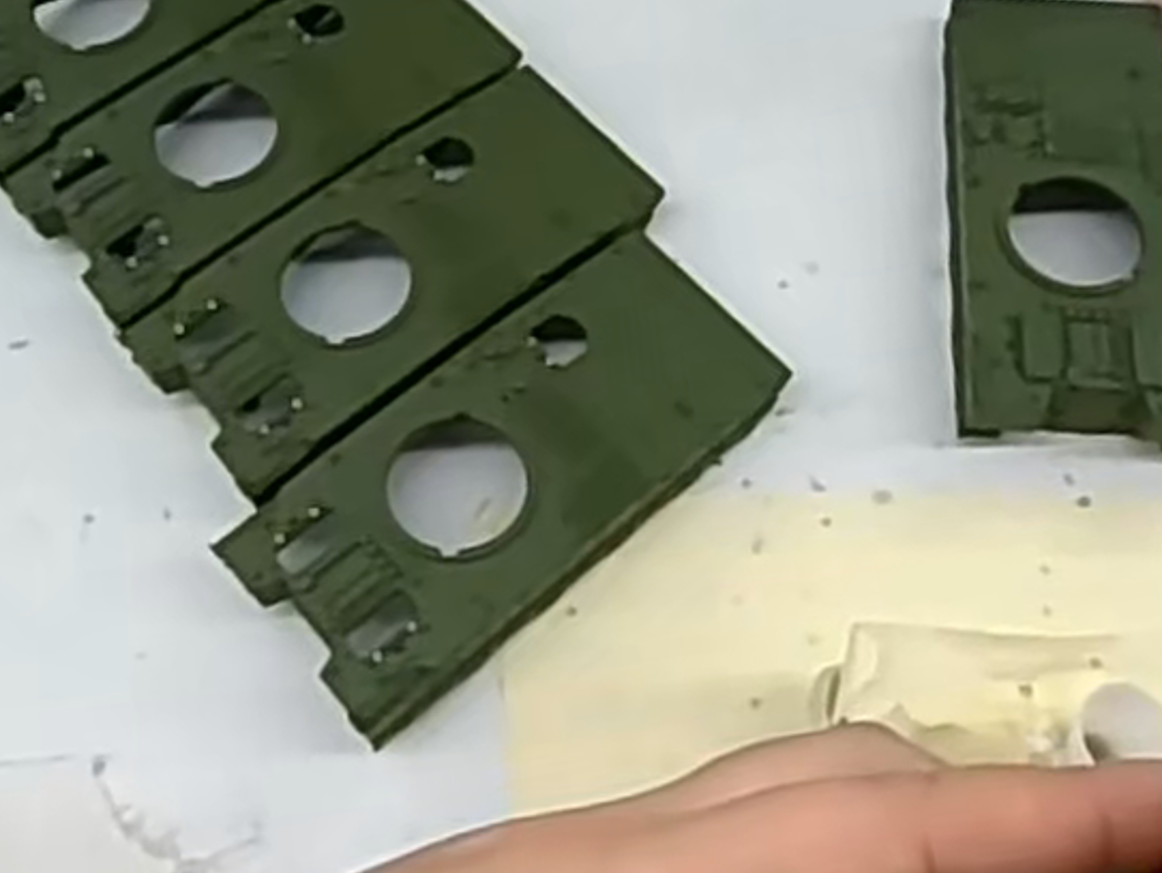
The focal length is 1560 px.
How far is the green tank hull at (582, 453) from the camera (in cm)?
29.6
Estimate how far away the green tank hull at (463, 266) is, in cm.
31.8
